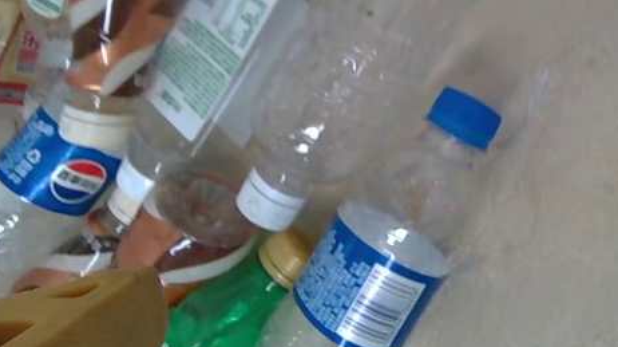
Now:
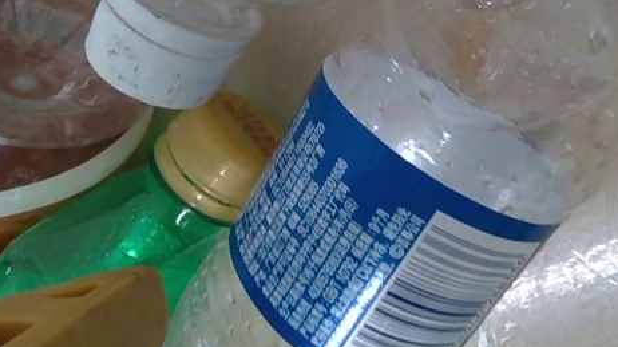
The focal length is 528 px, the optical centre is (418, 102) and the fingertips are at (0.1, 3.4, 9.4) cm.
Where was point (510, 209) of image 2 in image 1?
[410, 266]
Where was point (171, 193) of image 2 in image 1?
[267, 274]
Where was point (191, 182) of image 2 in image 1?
[277, 268]
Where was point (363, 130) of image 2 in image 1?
[350, 232]
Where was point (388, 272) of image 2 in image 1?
[357, 290]
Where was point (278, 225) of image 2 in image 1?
[314, 275]
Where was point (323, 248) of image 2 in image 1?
[332, 282]
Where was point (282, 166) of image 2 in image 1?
[318, 250]
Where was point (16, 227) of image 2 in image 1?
[189, 290]
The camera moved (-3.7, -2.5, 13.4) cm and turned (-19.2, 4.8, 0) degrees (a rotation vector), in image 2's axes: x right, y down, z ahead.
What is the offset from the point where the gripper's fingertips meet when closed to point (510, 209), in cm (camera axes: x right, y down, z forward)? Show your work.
Same point in image 1: (410, 266)
Lens distortion: small
Without the rotation = (410, 266) rotated by (19.2, -4.8, 0) degrees = (367, 84)
Parallax in x = 367 - 510 = -143 px
Pixels from centre = 367 - 418 = -51 px
Depth = (focal length · move right - pixels from centre · move ahead) / parallax = (528 · (-3.7) - (-51) · 13.4) / (-143) = (-1953.6 - (-683.4)) / (-143) = -1270.2 / (-143) = 8.9 cm
Right of the camera = (x - centre x) · depth / focal length = (510 - 418) · 8.9 / 528 = 1.6 cm
Down from the camera = (y - centre y) · depth / focal length = (209 - 102) · 8.9 / 528 = 1.8 cm
Offset = (right, down, depth) - fingertips = (1.6, 1.8, 8.9) - (0.1, 3.4, 9.4) = (1.5, -1.6, -0.5) cm
Would the fingertips close on that exact spot? maybe
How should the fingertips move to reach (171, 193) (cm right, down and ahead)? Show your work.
Same point in image 1: (267, 274)
Lens distortion: small
Without the rotation = (267, 274) rotated by (19.2, -4.8, 0) degrees = (226, 93)
Parallax in y = 93 - 193 = -100 px
Pixels from centre = 93 - 102 = -9 px
Depth = (focal length · move down - pixels from centre · move ahead) / parallax = (528 · (-2.5) - (-9) · 13.4) / (-100) = (-1320 - (-120.6)) / (-100) = -1199.4 / (-100) = 12.0 cm
Right of the camera = (x - centre x) · depth / focal length = (171 - 418) · 12.0 / 528 = -5.6 cm
Down from the camera = (y - centre y) · depth / focal length = (193 - 102) · 12.0 / 528 = 2.1 cm
Offset = (right, down, depth) - fingertips = (-5.6, 2.1, 12.0) - (0.1, 3.4, 9.4) = (-5.7, -1.3, 2.6) cm
Would the fingertips close on that exact spot? no
